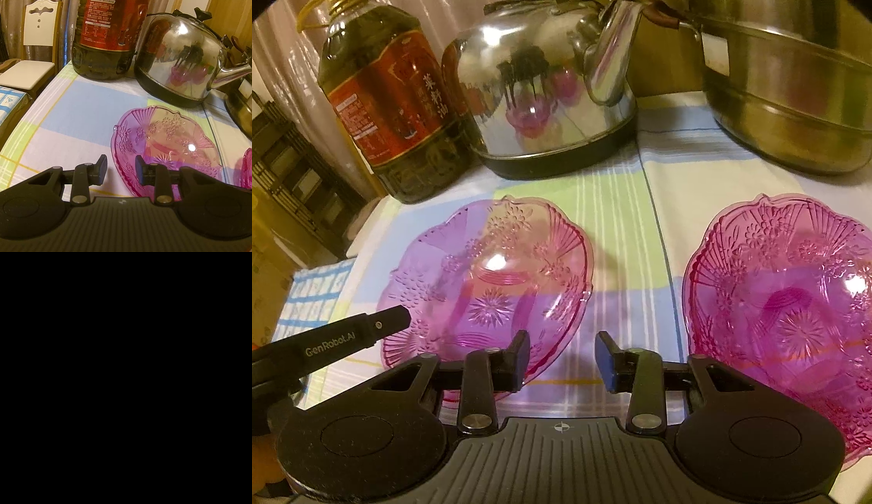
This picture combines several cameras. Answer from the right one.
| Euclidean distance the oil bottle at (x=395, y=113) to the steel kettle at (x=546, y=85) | 185 mm. |
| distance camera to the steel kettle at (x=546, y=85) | 248 mm. |
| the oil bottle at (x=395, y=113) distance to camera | 270 mm. |
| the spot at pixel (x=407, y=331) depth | 212 mm. |
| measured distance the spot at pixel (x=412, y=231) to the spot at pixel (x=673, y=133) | 356 mm. |
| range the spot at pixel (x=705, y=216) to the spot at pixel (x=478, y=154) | 272 mm. |
